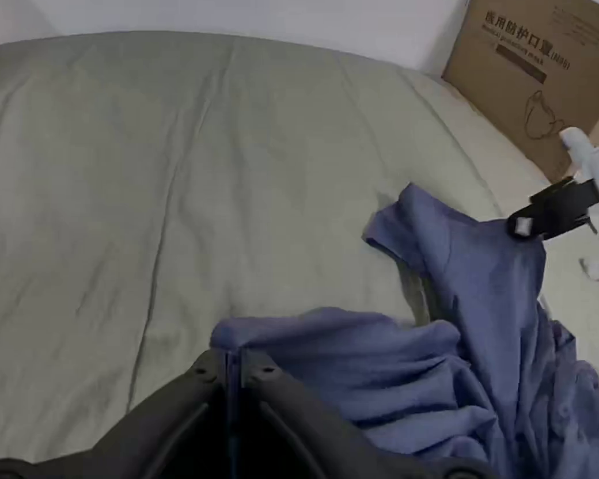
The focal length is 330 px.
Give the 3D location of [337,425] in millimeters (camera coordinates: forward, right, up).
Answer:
(71, 11, -45)

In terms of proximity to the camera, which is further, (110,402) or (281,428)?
(110,402)

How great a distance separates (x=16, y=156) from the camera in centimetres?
28.4

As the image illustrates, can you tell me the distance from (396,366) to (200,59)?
0.653 metres

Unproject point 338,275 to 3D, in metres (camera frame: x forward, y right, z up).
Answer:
(0.308, 0.038, -0.034)

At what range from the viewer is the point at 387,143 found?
0.519 m

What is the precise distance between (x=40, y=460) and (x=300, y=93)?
0.627m

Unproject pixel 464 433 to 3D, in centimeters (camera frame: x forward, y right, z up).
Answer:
(22.7, 14.5, -16.0)

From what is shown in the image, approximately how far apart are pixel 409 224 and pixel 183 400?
32.3 centimetres

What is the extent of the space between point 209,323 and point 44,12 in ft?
3.058

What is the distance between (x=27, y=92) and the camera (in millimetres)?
379

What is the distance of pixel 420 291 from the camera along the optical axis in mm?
324

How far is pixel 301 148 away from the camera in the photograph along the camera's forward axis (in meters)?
0.436

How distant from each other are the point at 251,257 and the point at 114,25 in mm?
809

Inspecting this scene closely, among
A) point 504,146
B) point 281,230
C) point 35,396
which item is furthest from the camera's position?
point 504,146

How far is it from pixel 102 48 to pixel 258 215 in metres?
0.609

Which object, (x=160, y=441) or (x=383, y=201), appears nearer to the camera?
(x=160, y=441)

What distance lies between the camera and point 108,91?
42.7 cm

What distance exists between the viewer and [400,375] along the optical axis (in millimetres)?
245

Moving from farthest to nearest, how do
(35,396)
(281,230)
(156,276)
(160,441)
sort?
(281,230)
(156,276)
(35,396)
(160,441)

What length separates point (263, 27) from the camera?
0.789 metres

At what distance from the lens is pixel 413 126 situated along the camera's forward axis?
0.611 metres

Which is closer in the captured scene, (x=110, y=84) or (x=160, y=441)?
(x=160, y=441)
